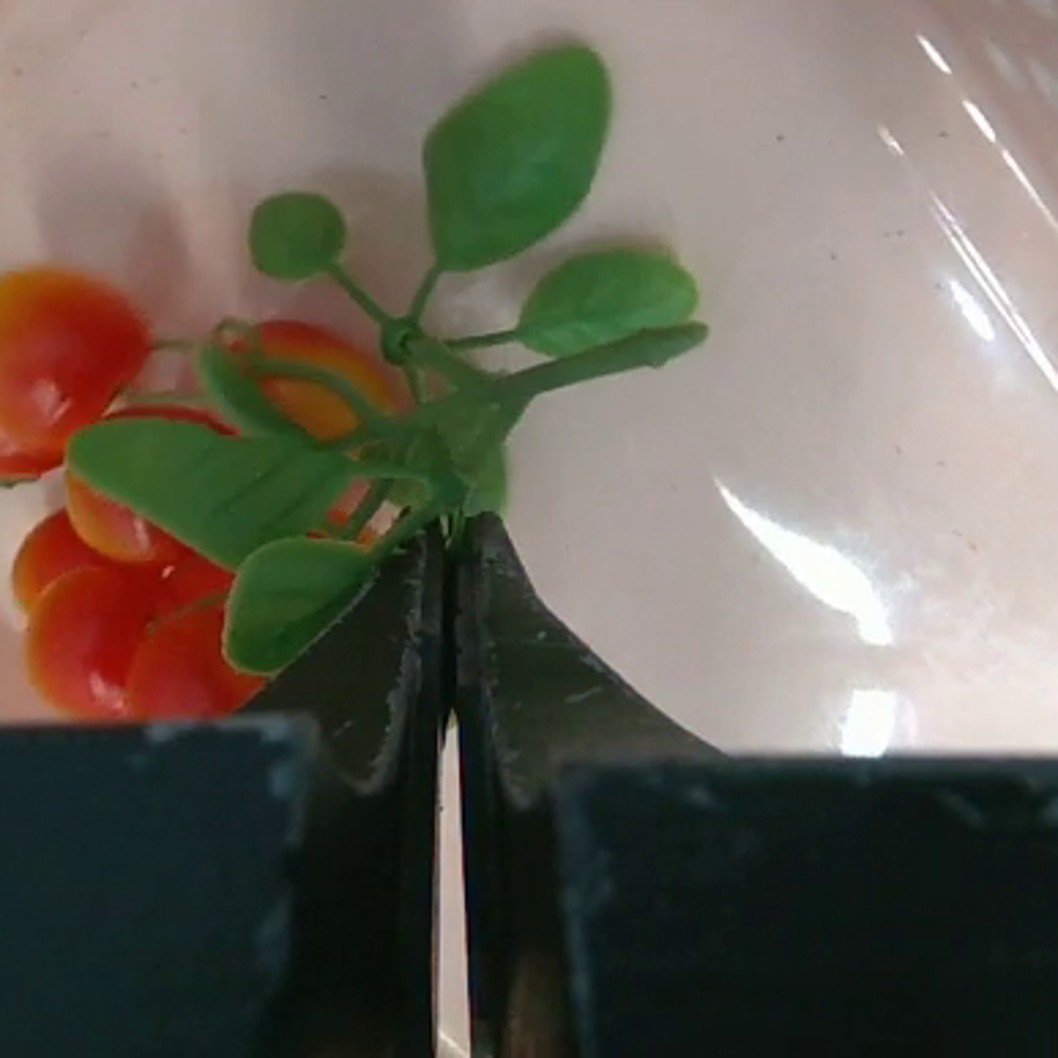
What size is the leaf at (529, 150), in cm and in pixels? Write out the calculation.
Actual size ≈ 2.9 cm
Edges: (428, 218), (610, 96)
Apparent size = √((610 - 428)² + (218 - 96)²) = 219 px
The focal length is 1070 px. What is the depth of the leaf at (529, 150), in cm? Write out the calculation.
Distance = focal length · actual size / apparent size = 1070 · 2.9 / 219 = 14.2 cm
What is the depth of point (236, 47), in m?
0.144
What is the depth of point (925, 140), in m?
0.128
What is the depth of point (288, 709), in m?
0.083
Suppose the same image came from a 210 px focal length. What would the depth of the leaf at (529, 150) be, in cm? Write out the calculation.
Distance = focal length · actual size / apparent size = 210 · 2.9 / 219 = 2.8 cm
